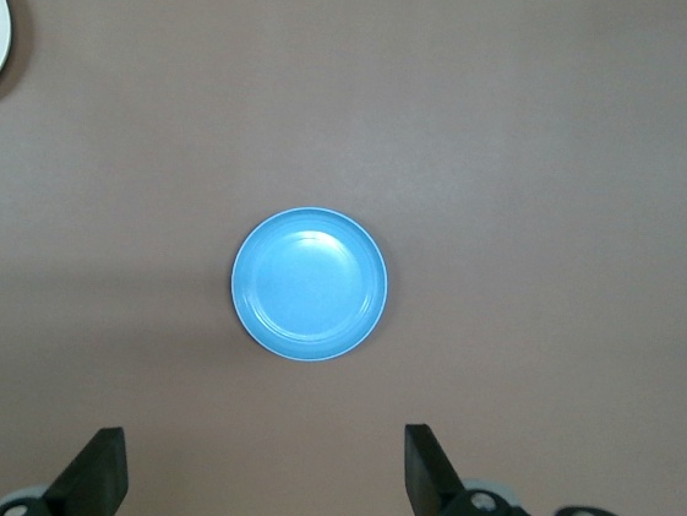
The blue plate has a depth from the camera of 618 mm.
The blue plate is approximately 196 mm in width.
